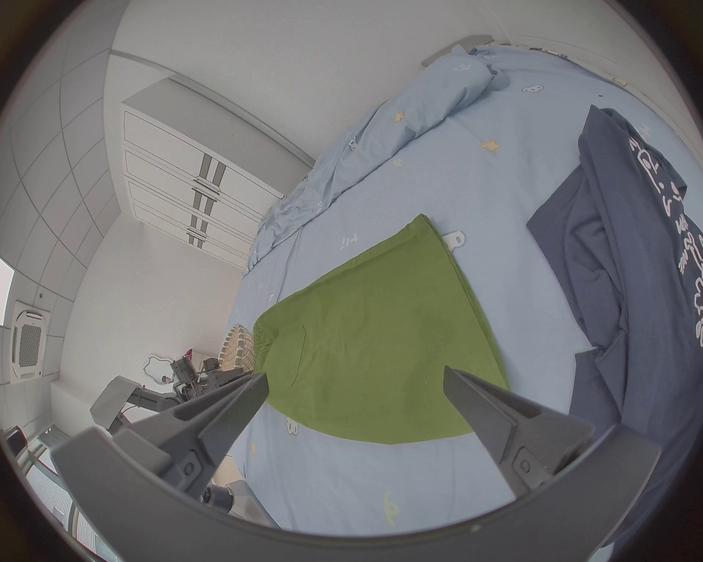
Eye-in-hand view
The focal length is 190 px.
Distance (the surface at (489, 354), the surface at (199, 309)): 338.2 cm
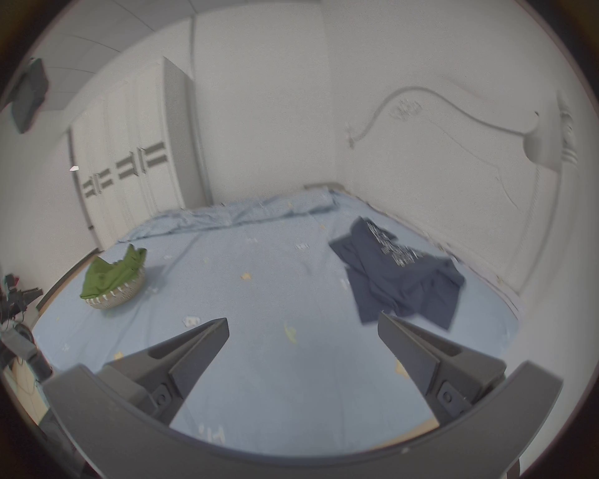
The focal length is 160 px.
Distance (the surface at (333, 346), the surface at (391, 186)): 86.6 cm
